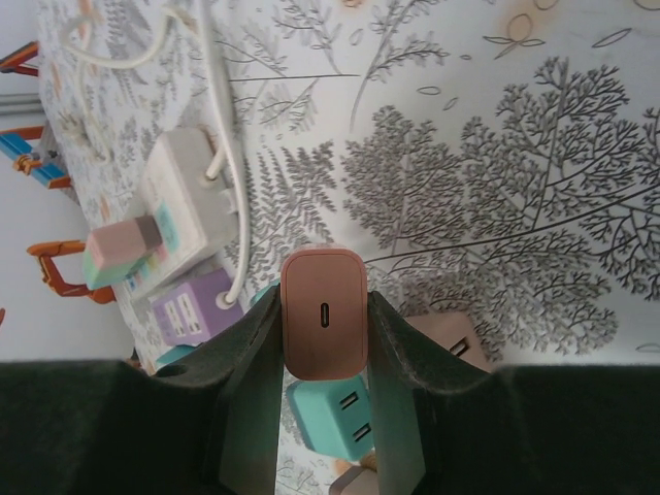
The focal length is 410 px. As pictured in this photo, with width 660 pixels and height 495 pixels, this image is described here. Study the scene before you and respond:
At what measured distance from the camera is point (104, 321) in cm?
84.7

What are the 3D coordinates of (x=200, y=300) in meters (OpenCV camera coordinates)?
(-0.098, 0.041, 0.301)

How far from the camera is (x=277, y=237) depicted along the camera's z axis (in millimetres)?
243

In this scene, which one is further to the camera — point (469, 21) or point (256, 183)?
point (256, 183)

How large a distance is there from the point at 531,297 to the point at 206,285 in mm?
238

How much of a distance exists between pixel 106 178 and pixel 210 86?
15.27 inches

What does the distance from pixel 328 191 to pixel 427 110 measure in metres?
0.067

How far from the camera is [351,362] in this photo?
0.423 feet

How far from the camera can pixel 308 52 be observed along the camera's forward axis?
0.573 feet

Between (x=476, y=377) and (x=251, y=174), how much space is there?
19.8 centimetres

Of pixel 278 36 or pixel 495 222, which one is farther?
pixel 278 36

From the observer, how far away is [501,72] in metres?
0.117

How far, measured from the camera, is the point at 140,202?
1.096ft

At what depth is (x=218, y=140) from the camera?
0.263 meters

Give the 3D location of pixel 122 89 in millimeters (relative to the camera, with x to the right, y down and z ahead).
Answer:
(-198, -148, 379)

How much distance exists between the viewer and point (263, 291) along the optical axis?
0.821ft

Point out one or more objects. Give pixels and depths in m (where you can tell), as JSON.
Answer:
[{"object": "pink plug", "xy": [324, 327], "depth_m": 0.128}, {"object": "strip", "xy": [180, 196], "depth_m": 0.256}, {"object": "white cable", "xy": [222, 156]}]

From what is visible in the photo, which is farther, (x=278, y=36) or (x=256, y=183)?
(x=256, y=183)
